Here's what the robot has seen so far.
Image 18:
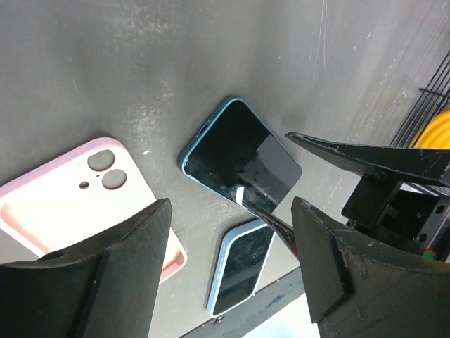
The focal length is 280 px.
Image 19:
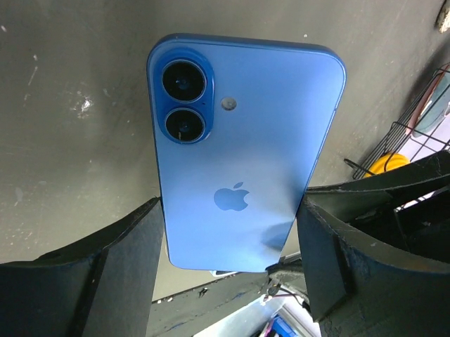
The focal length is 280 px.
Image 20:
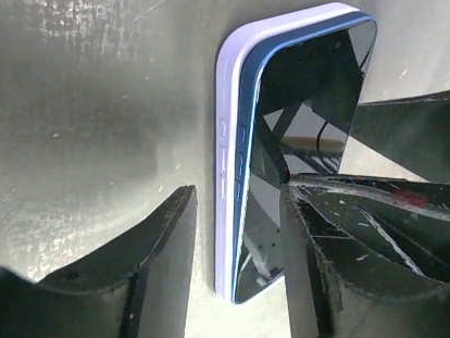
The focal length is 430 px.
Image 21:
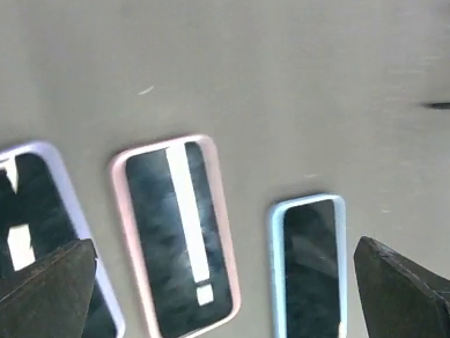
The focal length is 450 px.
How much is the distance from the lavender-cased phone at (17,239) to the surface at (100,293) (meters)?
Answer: 0.069 metres.
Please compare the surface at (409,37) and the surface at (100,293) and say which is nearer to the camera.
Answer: The surface at (100,293).
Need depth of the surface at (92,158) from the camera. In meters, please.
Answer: 0.309 metres.
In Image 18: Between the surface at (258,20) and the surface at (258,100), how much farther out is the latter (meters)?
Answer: 0.038 metres.
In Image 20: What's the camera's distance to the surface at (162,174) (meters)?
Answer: 0.159 metres.
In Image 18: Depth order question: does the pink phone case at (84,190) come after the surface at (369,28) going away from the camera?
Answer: No.
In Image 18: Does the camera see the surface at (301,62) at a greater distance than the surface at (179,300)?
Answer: No.
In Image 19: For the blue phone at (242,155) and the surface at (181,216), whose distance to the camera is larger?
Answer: The surface at (181,216).
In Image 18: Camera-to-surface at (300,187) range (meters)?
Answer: 0.340 metres.
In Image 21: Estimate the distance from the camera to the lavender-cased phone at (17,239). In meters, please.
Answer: 0.283 metres.
